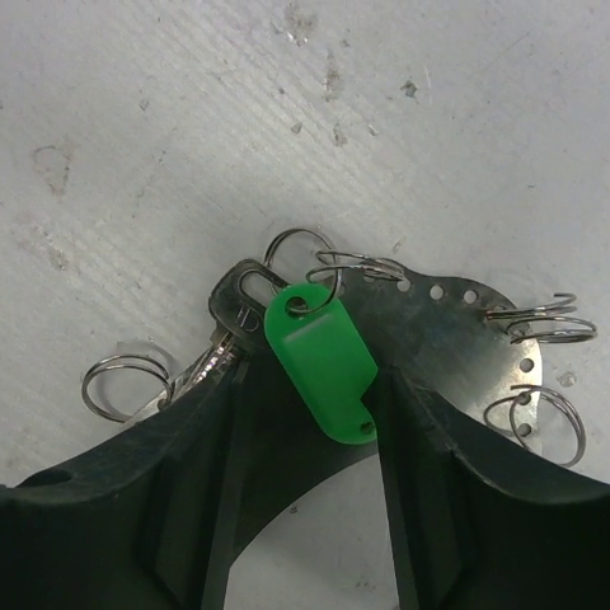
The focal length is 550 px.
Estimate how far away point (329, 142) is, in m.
0.146
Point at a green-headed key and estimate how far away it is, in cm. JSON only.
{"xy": [322, 362], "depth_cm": 14.2}
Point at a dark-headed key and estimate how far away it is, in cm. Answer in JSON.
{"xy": [233, 296], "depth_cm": 15.0}
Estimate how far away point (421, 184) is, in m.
0.150
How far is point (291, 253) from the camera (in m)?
0.150
